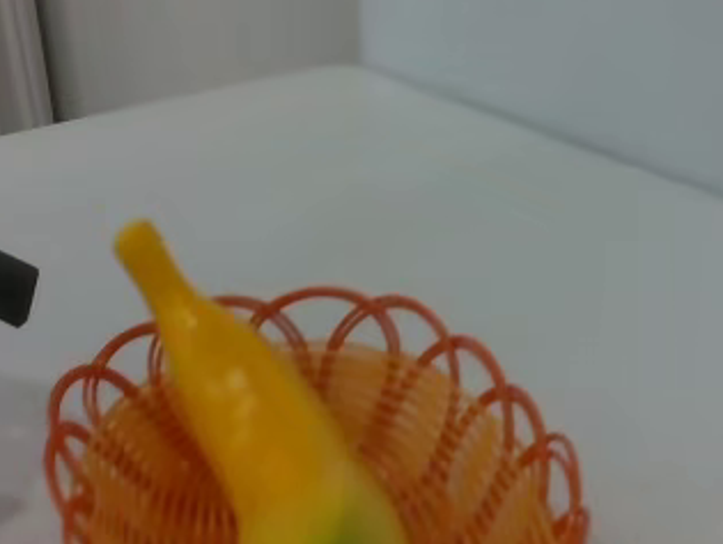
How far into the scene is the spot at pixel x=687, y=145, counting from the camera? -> Approximately 61.6cm.
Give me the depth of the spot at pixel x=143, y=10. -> It's about 127.5cm away.
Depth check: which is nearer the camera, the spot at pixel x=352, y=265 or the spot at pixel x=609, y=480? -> Going with the spot at pixel x=609, y=480.
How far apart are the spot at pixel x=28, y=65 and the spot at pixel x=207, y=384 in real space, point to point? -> Estimated: 129.1cm.
